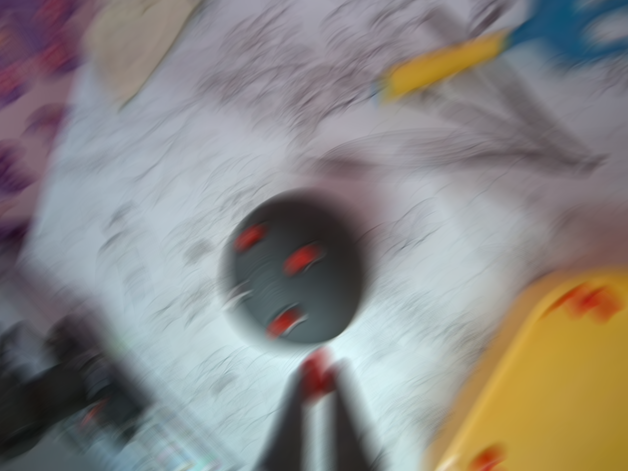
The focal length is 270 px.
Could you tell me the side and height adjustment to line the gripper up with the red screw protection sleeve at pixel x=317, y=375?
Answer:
0.000 meters left, then 0.005 meters up
